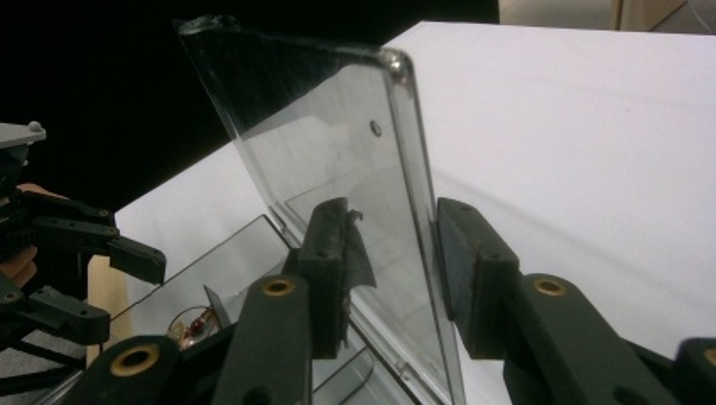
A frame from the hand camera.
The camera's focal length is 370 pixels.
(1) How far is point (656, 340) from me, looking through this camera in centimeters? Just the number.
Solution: 16
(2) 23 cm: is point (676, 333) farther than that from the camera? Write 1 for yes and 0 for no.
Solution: 0
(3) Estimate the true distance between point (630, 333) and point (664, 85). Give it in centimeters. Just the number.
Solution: 21
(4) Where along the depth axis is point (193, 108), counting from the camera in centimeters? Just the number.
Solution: 55
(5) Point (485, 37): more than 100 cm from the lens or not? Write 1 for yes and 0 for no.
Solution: 0
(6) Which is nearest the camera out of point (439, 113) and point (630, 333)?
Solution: point (630, 333)
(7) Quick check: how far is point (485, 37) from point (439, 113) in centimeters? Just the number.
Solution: 16
